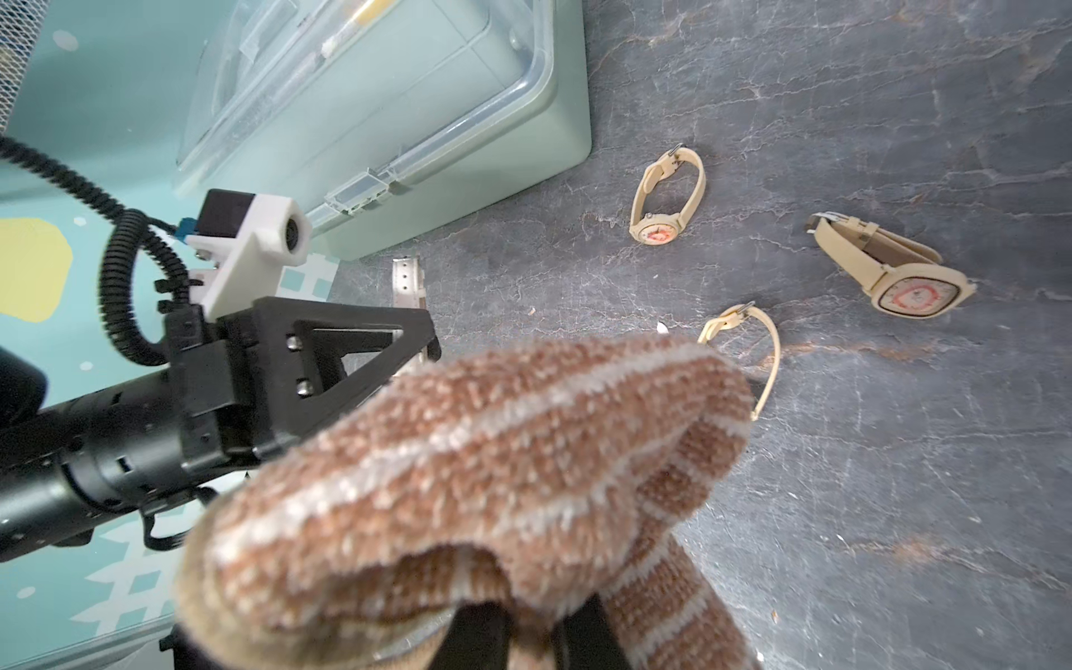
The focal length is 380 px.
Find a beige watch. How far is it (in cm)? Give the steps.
Location: (899, 271)
Endpoints: (871, 302), (900, 235)
Span in the image = √((900 − 871)² + (302 − 235)²) = 73 px
True span ≈ 4.1 cm
Depth = focal length × true span ÷ span in the image = 380 × 4.1 ÷ 73 = 21.3 cm
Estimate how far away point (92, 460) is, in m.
0.155
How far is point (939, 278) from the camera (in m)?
0.195
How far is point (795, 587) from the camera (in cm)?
22.5
